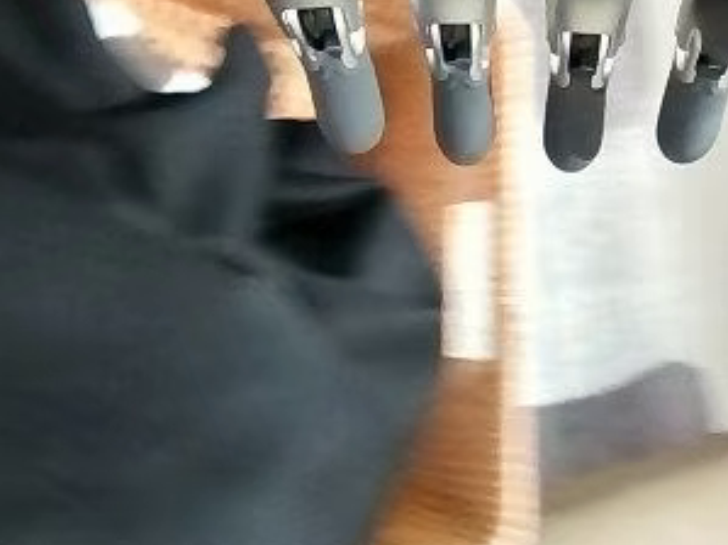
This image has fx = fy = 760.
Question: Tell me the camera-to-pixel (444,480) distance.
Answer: 0.363 metres

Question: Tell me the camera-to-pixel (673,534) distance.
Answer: 0.422 metres

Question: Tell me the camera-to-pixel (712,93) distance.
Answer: 0.128 metres

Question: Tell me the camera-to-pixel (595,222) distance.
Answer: 0.772 metres

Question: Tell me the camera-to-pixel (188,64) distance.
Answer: 0.423 metres

